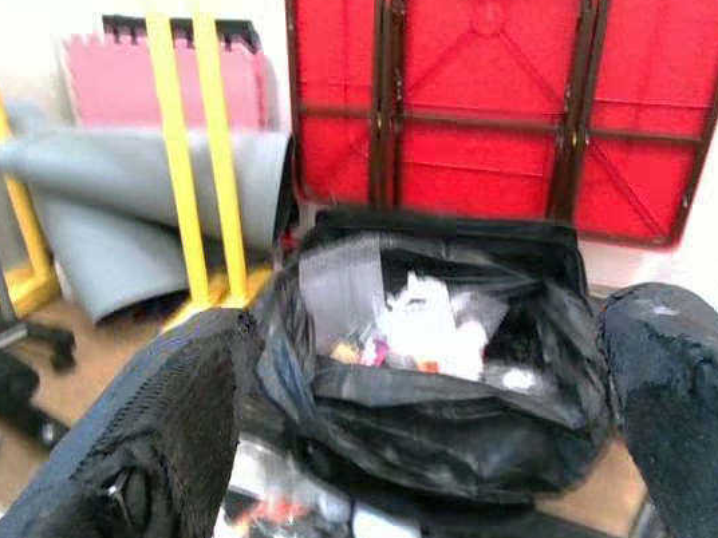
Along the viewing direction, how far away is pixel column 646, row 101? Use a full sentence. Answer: The depth of pixel column 646, row 101 is 0.997 m.
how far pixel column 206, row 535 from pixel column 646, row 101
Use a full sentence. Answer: Between pixel column 206, row 535 and pixel column 646, row 101, the distance is 1.129 m.
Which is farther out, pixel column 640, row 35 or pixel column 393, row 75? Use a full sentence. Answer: Depth comparison of pixel column 640, row 35 and pixel column 393, row 75: the farther is pixel column 393, row 75.
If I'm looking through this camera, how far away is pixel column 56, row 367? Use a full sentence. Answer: From where the picture was taken, pixel column 56, row 367 is about 1.080 m away.
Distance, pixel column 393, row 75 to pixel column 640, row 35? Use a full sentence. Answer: The distance from pixel column 393, row 75 to pixel column 640, row 35 is 0.460 m.
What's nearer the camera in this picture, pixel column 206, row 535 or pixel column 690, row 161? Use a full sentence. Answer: Comparing how far pixel column 206, row 535 and pixel column 690, row 161 are from the camera, the nearer is pixel column 206, row 535.
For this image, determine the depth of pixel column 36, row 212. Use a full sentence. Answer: In camera coordinates, pixel column 36, row 212 has a depth of 1.227 m.
